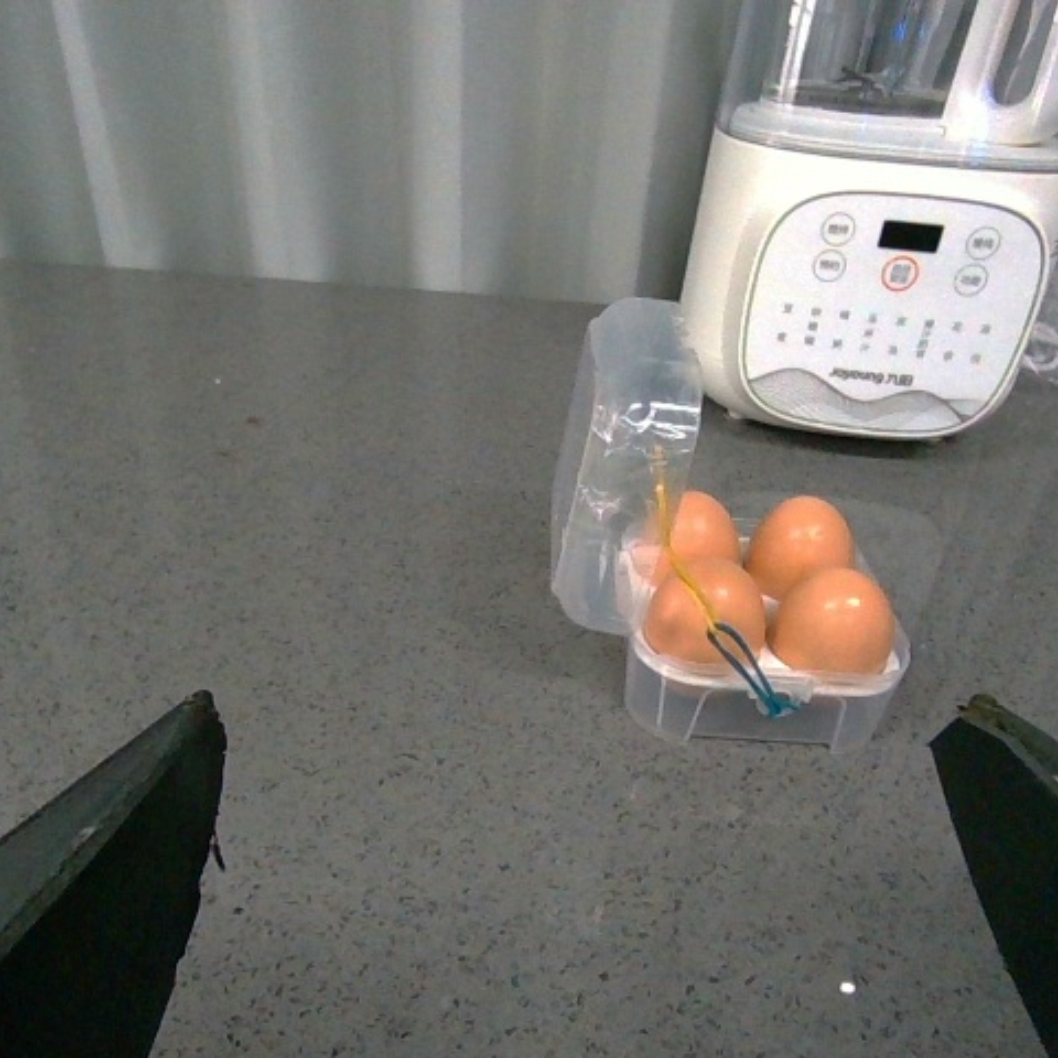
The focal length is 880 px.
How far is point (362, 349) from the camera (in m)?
0.639
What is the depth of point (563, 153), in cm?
70.5
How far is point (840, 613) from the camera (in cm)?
30.0
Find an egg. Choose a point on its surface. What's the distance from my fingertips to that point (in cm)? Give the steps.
Where the fingertips would meet: pixel (578, 726), depth ≈ 10.2 cm
Egg: pixel (834, 627), depth ≈ 30.0 cm
Forward = object depth − fingertip depth = 30.0 − 10.2 = 19.8 cm
Right of the fingertips ≈ 10.5 cm
Down from the fingertips ≈ 0.8 cm
Distance = √(forward² + right² + down²) = √(19.8² + 10.5² + 0.8²) = 22.4 cm
